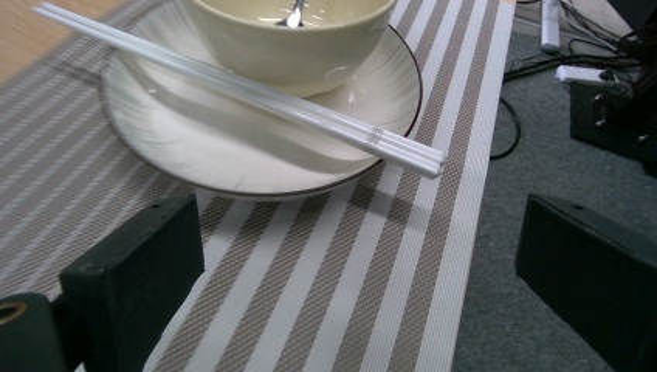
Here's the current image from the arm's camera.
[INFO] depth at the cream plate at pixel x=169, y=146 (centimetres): 18.4
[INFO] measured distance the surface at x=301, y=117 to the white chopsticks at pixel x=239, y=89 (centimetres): 3.9
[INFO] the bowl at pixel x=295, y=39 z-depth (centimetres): 15.1
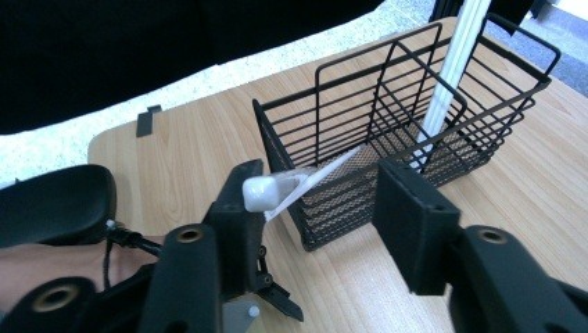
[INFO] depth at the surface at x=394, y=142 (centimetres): 34.7
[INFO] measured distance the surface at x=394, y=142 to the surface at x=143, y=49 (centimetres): 103.7
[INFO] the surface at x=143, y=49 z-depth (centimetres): 106.0
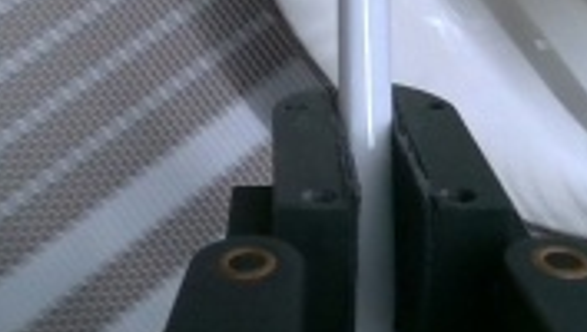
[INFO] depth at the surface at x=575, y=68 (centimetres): 18.0
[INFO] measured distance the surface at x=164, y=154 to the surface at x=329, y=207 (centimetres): 9.5
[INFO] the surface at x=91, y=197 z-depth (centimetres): 16.4
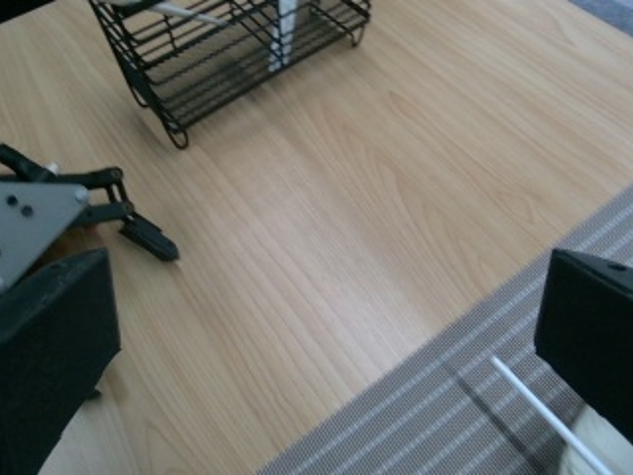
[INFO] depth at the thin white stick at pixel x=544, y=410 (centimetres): 21.6
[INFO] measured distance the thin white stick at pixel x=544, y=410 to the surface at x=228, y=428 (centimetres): 16.7
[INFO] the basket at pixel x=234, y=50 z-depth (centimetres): 39.4
